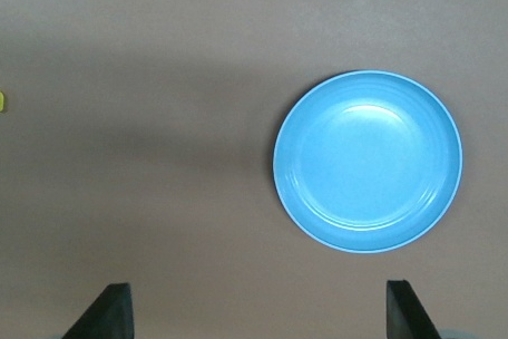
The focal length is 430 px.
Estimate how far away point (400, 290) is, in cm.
13.6
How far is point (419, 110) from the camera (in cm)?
45.6
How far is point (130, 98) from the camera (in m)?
0.47
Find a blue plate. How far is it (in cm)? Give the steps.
Location: (369, 149)
Edge pixels: (274, 161), (461, 161)
Size in the image = 461 − 274 = 187 px
Actual size ≈ 19.7 cm
Distance from the camera = focal length × actual size / size in the image = 430 × 19.7 / 187 = 45.3 cm
